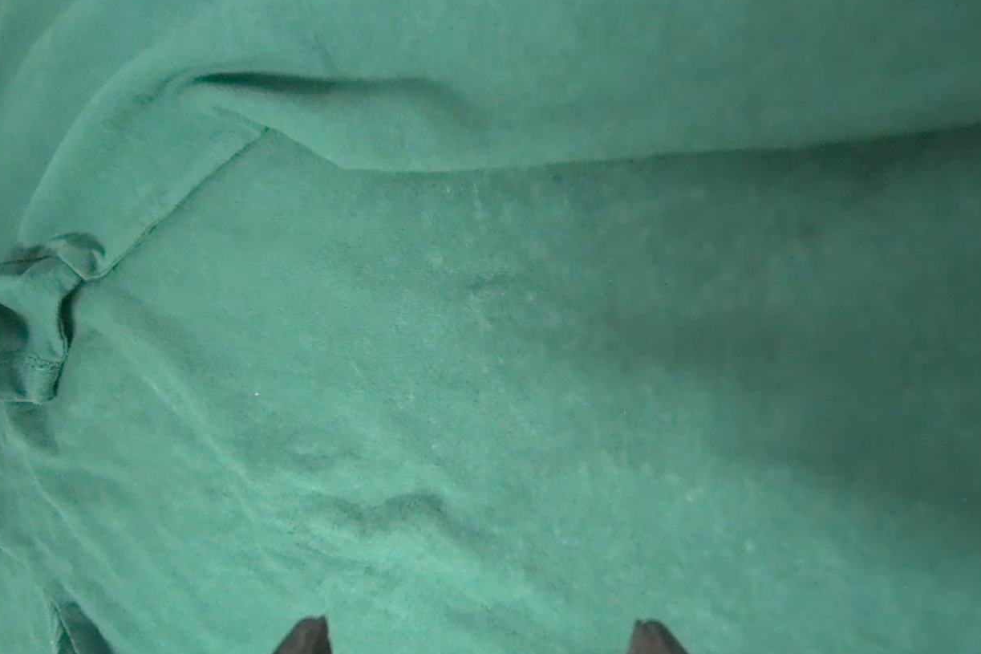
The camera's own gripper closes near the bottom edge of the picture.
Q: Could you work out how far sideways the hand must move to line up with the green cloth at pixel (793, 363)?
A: Best guess: 7.3 centimeters right.
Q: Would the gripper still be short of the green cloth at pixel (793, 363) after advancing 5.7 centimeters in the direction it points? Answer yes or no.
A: No
